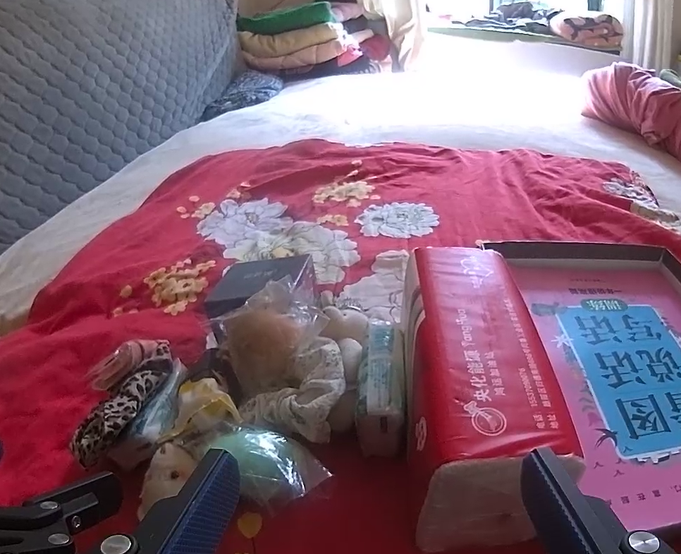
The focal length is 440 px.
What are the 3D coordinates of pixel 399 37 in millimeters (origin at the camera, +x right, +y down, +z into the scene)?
(320, -1492, 2385)

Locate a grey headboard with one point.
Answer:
(4, 100)

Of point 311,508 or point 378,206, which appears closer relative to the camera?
point 311,508

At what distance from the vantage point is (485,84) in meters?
1.442

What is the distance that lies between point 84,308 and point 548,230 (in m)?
0.555

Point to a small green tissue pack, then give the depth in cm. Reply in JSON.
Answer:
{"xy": [378, 399], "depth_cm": 23.7}

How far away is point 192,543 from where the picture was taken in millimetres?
83

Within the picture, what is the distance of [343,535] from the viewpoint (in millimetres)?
213

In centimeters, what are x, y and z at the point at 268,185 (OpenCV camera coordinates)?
(-11.5, -14.7, 68.0)

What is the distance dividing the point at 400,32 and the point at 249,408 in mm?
2672

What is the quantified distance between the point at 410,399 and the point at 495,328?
61mm

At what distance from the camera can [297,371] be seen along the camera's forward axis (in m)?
0.286

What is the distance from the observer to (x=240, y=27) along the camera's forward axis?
1.799 metres

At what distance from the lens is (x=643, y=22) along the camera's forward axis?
2030mm

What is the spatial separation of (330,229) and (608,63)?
3.014 metres

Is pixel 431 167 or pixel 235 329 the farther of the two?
pixel 431 167

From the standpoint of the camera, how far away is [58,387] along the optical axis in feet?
1.100

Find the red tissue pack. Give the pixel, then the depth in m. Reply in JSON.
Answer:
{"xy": [477, 376], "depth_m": 0.197}

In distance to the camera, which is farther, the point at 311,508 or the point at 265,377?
the point at 265,377

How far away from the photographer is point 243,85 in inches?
63.57
